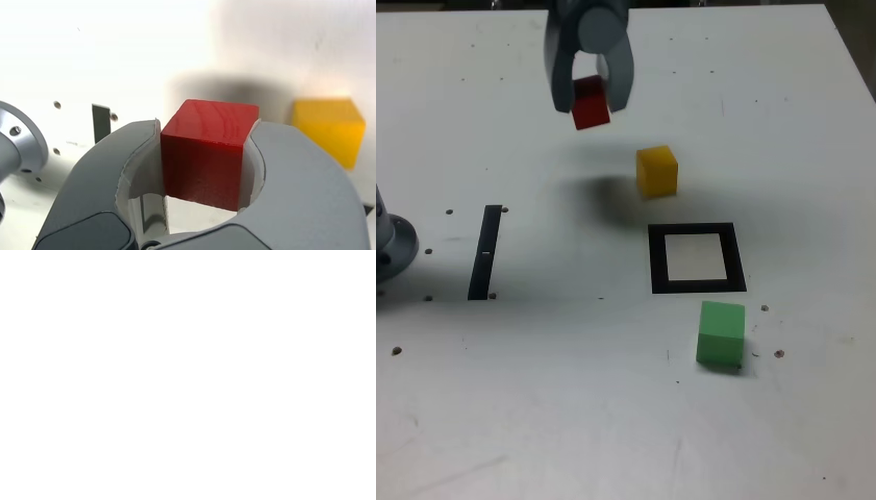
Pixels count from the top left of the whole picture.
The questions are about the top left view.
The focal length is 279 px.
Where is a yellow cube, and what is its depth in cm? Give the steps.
Position in the image: (329, 128)
Edges: (304, 98), (360, 144)
Size in the image = √((360 − 304)² + (144 − 98)²) = 72 px
True size ≈ 5.3 cm
Distance from the camera = focal length × true size ÷ size in the image = 279 × 5.3 ÷ 72 = 20.5 cm
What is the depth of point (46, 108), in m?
0.30
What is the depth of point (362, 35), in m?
0.19
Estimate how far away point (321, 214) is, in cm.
6.4
